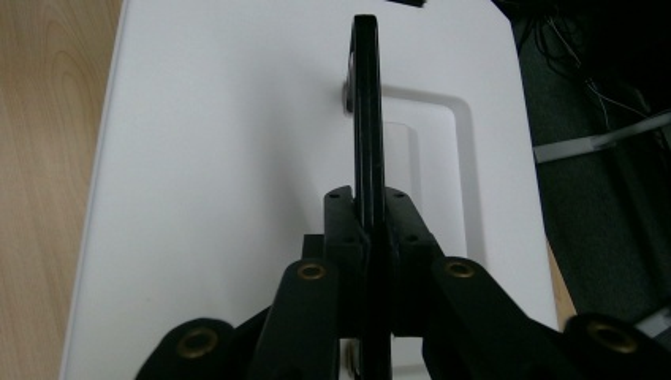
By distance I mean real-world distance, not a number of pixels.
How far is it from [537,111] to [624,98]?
570mm

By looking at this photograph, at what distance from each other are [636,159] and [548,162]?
557 millimetres

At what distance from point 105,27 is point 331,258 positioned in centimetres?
37.6

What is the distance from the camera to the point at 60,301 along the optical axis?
0.894 feet

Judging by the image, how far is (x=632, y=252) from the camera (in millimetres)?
1455

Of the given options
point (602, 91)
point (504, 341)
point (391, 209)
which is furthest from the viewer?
point (602, 91)

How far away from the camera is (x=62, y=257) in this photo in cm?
27.9

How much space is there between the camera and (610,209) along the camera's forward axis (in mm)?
1472

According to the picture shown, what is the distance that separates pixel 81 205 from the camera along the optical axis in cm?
29.1

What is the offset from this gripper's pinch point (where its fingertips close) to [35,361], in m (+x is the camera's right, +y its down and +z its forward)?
(-0.236, 0.124, 0.148)

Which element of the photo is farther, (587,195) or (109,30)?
(587,195)

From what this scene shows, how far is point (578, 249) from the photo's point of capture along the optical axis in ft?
4.49

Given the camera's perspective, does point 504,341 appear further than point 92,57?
No

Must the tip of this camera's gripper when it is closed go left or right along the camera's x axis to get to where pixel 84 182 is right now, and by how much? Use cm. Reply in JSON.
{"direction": "left", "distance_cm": 22.5}

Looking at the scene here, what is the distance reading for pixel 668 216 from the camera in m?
1.57

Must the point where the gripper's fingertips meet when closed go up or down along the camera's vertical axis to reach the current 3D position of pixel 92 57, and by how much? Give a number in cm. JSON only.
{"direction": "up", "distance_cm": 13.0}

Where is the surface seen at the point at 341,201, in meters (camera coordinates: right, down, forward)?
(0.002, 0.004, 0.102)

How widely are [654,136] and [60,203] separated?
7.182ft

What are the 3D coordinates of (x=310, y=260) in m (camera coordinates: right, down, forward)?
(-0.005, 0.015, 0.073)

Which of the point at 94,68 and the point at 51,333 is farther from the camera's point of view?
the point at 94,68

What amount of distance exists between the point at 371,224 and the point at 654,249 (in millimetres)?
2000

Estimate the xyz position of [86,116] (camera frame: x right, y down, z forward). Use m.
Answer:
(-0.224, -0.066, 0.307)

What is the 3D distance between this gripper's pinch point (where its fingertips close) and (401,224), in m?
0.03

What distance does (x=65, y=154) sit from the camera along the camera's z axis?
29.6 centimetres

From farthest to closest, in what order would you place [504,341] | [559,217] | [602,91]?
[602,91] > [559,217] > [504,341]

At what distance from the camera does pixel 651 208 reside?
1552 mm
